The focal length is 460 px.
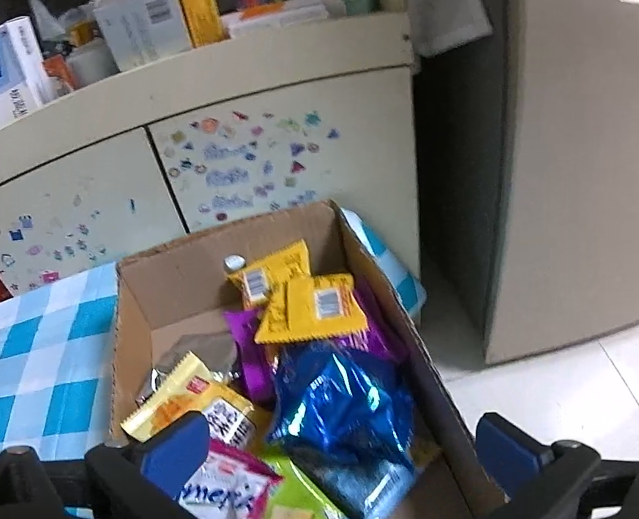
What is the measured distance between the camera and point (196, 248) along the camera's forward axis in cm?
36.5

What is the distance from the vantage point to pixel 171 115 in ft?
1.368

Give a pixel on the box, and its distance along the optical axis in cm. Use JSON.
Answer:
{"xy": [128, 327], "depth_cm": 33.6}

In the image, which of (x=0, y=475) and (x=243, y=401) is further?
(x=243, y=401)

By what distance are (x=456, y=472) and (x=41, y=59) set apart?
0.550 meters

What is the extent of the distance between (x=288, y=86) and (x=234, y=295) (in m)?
0.204

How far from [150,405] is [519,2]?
1.335ft

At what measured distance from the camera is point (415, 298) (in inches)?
24.00

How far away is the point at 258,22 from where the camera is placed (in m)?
0.387

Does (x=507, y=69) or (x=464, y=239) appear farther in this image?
(x=464, y=239)

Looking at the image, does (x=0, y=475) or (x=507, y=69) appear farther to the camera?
(x=507, y=69)

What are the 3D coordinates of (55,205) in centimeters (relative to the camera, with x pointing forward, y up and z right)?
(44.1, 6.7, -28.9)

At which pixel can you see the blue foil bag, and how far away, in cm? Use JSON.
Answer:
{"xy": [343, 413], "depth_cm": 23.0}

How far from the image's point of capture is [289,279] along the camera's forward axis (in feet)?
1.170

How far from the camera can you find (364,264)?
351 millimetres

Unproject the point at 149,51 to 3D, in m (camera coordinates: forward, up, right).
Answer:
(0.376, 0.198, -0.159)

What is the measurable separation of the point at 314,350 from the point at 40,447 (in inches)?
10.82

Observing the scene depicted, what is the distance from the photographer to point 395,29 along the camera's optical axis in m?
0.398

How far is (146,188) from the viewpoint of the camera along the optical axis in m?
0.456

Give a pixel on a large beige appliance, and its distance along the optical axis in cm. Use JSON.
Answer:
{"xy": [624, 144], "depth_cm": 39.5}
